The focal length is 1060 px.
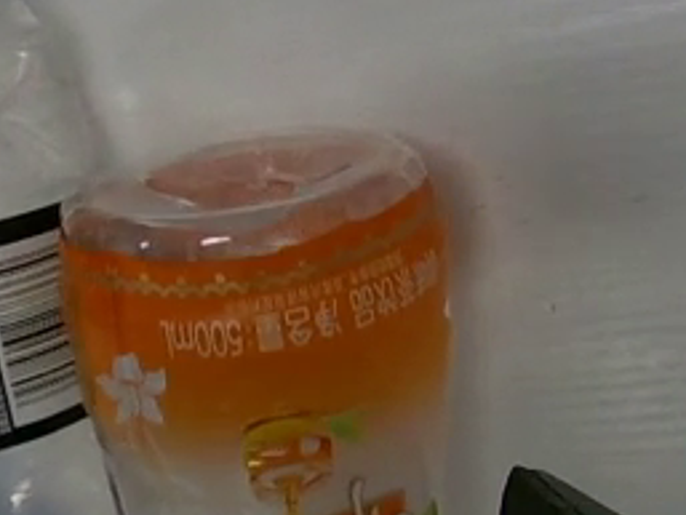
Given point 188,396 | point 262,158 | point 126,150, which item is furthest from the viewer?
point 126,150

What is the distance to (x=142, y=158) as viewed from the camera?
0.214m

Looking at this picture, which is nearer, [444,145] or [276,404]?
[276,404]

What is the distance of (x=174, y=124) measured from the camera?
0.210m

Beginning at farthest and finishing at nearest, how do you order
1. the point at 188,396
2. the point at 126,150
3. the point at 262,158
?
the point at 126,150 > the point at 262,158 > the point at 188,396

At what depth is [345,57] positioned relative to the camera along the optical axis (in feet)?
0.643

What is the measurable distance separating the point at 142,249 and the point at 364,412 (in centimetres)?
4.1

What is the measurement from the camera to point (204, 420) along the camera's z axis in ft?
0.509

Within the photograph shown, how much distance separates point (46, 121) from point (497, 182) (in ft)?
0.271

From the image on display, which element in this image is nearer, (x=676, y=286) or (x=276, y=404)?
(x=276, y=404)

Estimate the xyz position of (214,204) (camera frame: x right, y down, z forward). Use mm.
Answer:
(-20, -8, 164)

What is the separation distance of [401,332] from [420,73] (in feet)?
0.183

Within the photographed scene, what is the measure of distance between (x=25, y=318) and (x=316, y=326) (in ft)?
0.199

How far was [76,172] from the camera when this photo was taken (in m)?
0.197

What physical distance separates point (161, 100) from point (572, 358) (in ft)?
0.307

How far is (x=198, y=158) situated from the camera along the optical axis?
19.8 cm

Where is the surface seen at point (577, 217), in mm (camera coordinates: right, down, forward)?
(41, -7, 194)

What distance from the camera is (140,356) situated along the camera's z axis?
15.4 centimetres

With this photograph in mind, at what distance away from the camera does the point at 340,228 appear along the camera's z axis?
15.4 cm

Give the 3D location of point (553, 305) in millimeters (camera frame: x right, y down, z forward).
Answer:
(39, 9, 200)

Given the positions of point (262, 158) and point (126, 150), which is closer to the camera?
point (262, 158)

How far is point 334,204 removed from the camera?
0.155 m

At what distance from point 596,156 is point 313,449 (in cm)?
7.4
